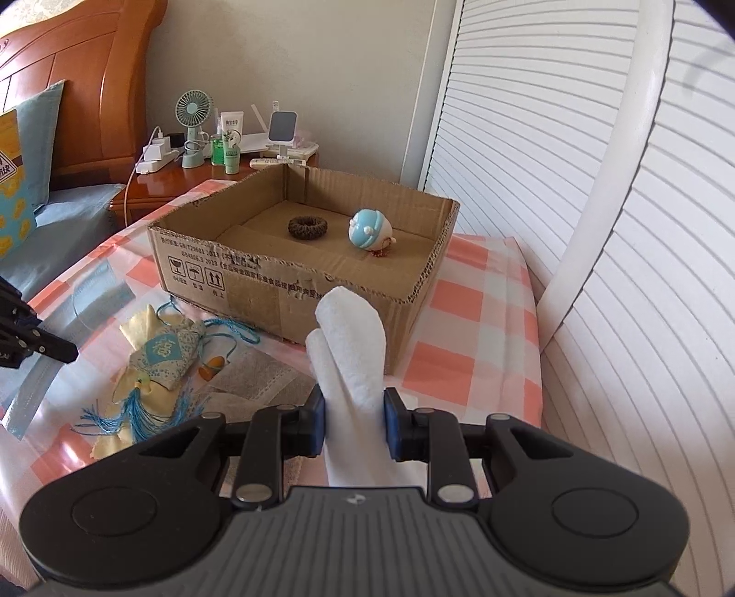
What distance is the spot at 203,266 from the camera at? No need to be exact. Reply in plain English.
The depth is 27 centimetres.
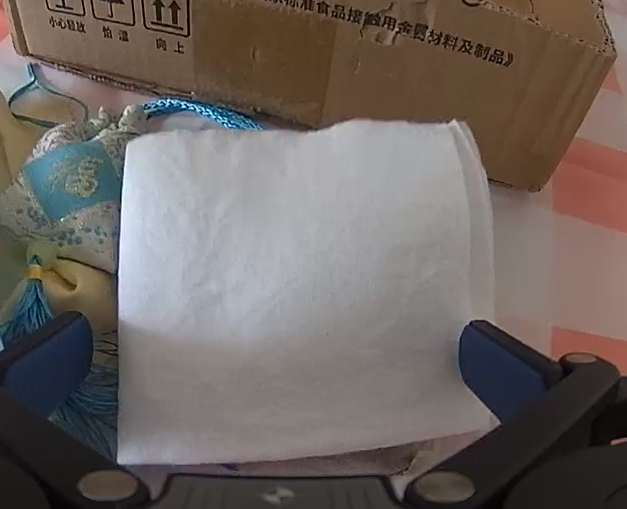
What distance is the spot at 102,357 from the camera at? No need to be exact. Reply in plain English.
The depth is 16 centimetres.
